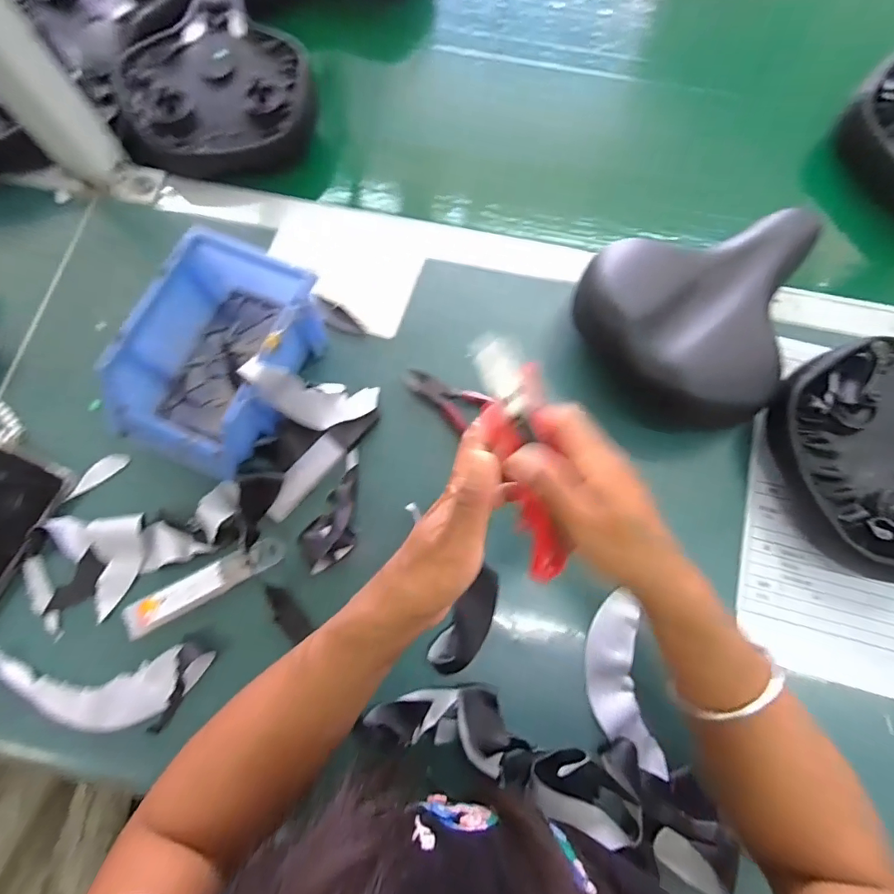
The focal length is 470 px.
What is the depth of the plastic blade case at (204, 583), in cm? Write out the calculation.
Edge pixels: (125, 627), (281, 544)
Physical size ≈ 14.3 cm
Apparent size = sqrt((281 - 125)^2 + (627 - 544)^2) = 177 px
Distance from the camera = focal length * physical size / apparent size = 470 * 14.3 / 177 = 38.0 cm
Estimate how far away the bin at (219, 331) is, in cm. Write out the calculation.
Edge pixels: (273, 257), (155, 449)
Physical size ≈ 19.1 cm
Apparent size = sqrt((273 - 155)^2 + (449 - 257)^2) = 225 px
Distance from the camera = focal length * physical size / apparent size = 470 * 19.1 / 225 = 39.9 cm
